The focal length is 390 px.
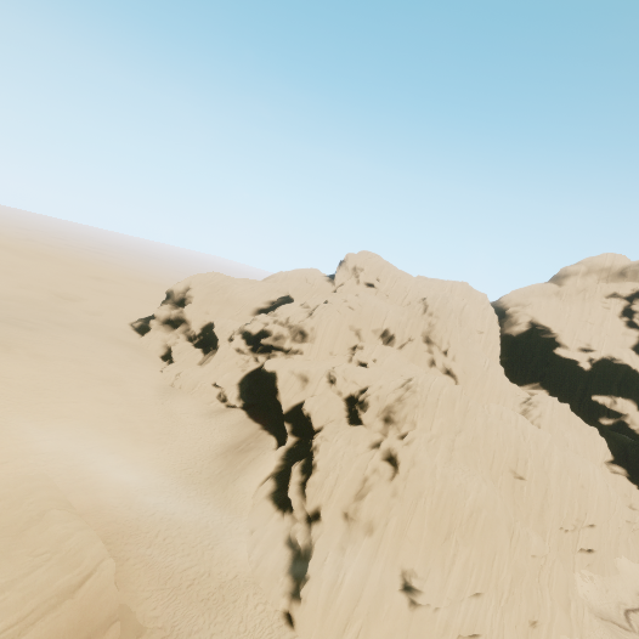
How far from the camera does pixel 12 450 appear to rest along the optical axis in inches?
1012

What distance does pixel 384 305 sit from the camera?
5616 centimetres

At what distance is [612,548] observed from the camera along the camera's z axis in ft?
153

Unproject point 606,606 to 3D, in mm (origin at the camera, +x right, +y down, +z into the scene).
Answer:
(27264, 27357, 38822)

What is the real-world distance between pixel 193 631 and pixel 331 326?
119 feet

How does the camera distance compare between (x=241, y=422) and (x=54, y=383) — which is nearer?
(x=54, y=383)

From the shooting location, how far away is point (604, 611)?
3797 centimetres

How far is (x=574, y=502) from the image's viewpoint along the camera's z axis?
142 feet

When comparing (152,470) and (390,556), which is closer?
(390,556)

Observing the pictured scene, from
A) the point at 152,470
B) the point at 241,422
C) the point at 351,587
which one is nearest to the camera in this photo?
the point at 351,587

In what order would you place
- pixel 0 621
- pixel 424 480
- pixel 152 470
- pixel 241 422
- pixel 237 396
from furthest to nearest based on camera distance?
pixel 237 396, pixel 241 422, pixel 152 470, pixel 424 480, pixel 0 621

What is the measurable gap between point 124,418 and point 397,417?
25784 millimetres

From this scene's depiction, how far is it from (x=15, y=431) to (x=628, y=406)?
7370 centimetres

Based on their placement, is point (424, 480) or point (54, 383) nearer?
point (424, 480)

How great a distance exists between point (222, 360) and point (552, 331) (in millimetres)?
53112

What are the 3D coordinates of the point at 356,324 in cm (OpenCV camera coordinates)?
(497, 76, 5349)

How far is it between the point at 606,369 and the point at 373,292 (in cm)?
3748

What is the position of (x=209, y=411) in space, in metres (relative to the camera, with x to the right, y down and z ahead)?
(-13.61, 11.30, 47.61)

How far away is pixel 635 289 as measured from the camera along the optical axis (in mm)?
66445

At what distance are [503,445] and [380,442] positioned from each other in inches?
580

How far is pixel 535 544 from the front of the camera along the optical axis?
3361 cm

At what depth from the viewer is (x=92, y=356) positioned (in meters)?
48.7

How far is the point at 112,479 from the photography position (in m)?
28.7
